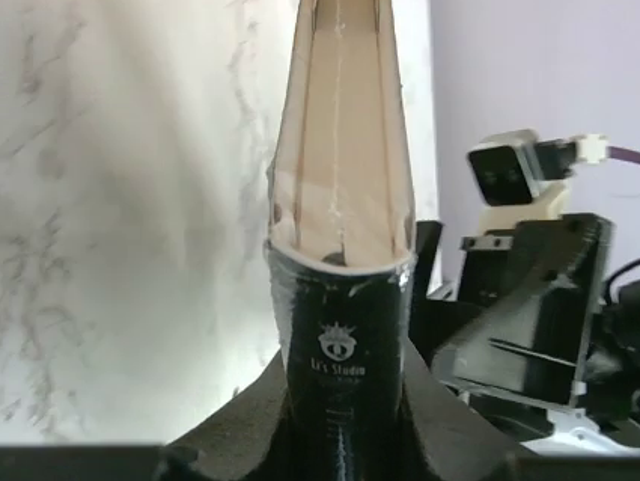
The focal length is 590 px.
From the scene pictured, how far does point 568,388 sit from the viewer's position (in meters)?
0.275

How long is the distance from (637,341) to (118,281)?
289mm

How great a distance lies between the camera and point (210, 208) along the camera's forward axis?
333 millimetres

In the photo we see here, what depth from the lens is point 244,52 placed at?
1.206 feet

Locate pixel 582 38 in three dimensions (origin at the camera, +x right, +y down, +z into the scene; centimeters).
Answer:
(31.9, -24.6, 70.7)

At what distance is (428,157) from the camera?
0.737 meters

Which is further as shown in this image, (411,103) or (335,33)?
(411,103)

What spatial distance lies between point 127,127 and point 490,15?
60.6 centimetres

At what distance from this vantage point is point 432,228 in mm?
386

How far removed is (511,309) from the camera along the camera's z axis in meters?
0.271

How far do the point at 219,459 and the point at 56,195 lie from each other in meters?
0.198

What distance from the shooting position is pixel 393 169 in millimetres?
77

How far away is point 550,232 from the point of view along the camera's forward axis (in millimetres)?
308

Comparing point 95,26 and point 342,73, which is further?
point 95,26

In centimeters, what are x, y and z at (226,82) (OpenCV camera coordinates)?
(-5.4, -9.2, 35.0)

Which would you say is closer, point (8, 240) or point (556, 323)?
point (8, 240)

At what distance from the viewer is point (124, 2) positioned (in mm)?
278

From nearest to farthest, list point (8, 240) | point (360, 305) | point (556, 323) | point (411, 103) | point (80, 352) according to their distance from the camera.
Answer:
point (360, 305) < point (8, 240) < point (80, 352) < point (556, 323) < point (411, 103)

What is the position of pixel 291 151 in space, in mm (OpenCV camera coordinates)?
(-4, -12, 79)

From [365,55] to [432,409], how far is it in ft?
0.187

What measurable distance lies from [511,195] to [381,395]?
30.8 centimetres

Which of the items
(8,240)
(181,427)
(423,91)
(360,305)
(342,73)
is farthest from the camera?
(423,91)

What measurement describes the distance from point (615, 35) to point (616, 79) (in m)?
0.051
